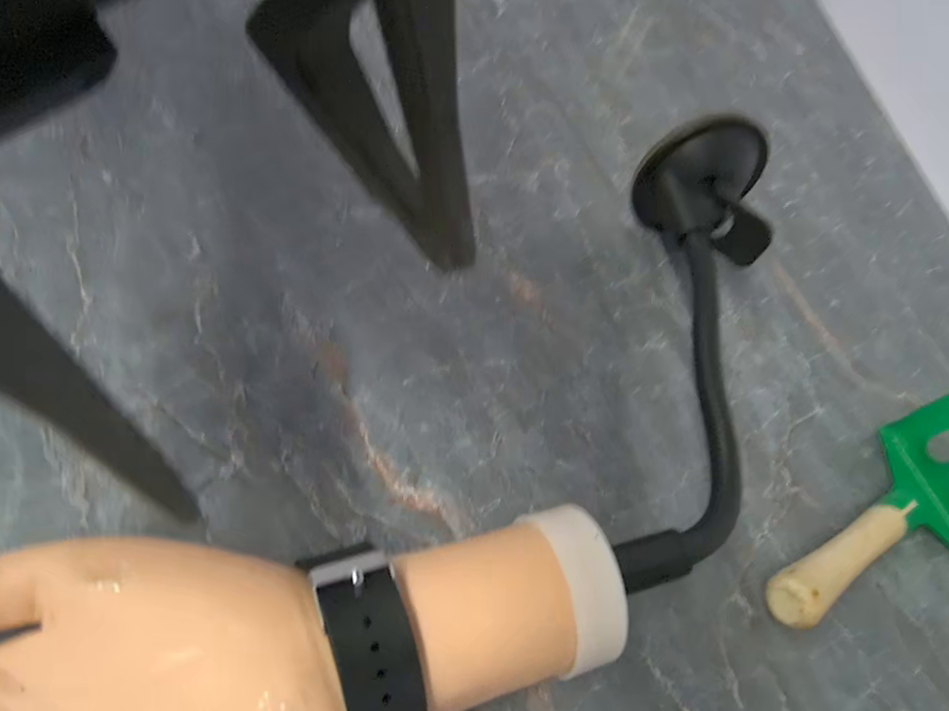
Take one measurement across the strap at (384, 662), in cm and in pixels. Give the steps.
Real span ≈ 2.1 cm
Opposite edges: (338, 673), (419, 655)
Span in the image = √((419 - 338)² + (673 - 655)²) = 83 px
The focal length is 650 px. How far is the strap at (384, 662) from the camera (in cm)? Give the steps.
Distance from the camera = focal length · real span / span in the image = 650 · 2.1 / 83 = 16.4 cm
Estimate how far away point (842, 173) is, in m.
0.45
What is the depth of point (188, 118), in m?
0.28
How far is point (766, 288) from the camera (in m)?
0.37
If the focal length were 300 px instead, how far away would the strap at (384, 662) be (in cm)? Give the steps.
Distance from the camera = focal length · real span / span in the image = 300 · 2.1 / 83 = 7.6 cm
